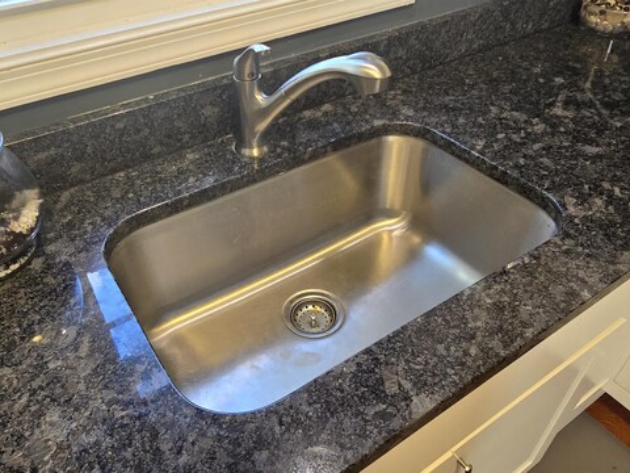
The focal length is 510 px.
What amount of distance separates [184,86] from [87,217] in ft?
0.93

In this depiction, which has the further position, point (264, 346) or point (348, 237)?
point (348, 237)

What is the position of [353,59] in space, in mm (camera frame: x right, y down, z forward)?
(56, -259, 746)

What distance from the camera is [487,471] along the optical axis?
0.95 m

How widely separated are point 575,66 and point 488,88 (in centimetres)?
26

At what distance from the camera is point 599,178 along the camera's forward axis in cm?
86

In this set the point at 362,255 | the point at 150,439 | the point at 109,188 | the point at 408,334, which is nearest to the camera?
the point at 150,439

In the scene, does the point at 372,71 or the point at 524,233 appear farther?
the point at 524,233

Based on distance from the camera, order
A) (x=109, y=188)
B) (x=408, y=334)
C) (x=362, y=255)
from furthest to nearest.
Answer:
(x=362, y=255) → (x=109, y=188) → (x=408, y=334)

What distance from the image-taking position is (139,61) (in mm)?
815

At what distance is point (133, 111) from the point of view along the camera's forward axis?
0.82 meters

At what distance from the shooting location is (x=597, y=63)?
1.22 metres

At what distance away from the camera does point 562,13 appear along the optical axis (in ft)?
4.46

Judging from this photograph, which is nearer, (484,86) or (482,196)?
(482,196)

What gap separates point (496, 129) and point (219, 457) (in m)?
0.78

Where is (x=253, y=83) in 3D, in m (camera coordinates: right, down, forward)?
(-0.10, -0.25, 0.84)

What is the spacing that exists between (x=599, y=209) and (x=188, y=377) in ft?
2.28

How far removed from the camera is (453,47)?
3.90ft

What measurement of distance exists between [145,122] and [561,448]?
4.49ft

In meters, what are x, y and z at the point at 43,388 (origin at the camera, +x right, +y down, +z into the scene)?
(-0.30, 0.17, 0.55)

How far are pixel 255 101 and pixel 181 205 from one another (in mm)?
216

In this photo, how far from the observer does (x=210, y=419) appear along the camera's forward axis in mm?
525

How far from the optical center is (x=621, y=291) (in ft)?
2.58
